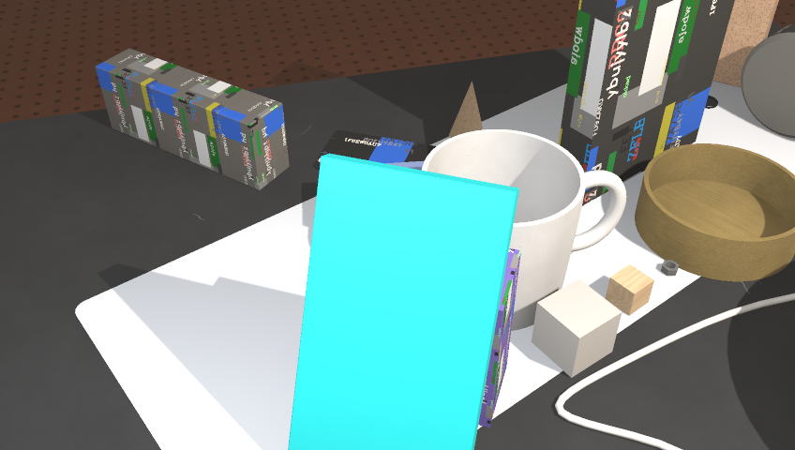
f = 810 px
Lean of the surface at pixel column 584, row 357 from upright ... 0°
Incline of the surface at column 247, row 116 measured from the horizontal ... 0°
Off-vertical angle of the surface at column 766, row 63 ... 0°
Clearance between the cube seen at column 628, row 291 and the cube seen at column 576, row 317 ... 28 mm
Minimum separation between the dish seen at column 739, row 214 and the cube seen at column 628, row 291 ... 39 mm
